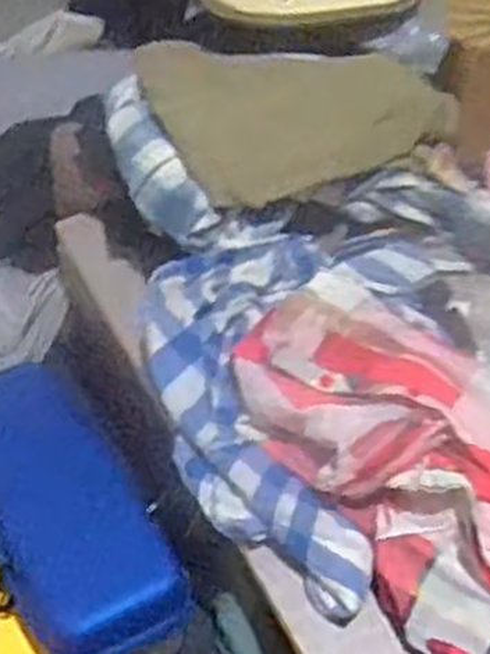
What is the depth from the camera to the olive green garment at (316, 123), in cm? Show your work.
Edge pixels: (143, 96), (458, 121)
Real size across the view ≈ 32.3 cm
Apparent size = √((458 - 143)² + (121 - 96)²) = 316 px
Focal length ≈ 950 px
Distance from the camera = focal length · real size / apparent size = 950 · 32.3 / 316 = 97.1 cm
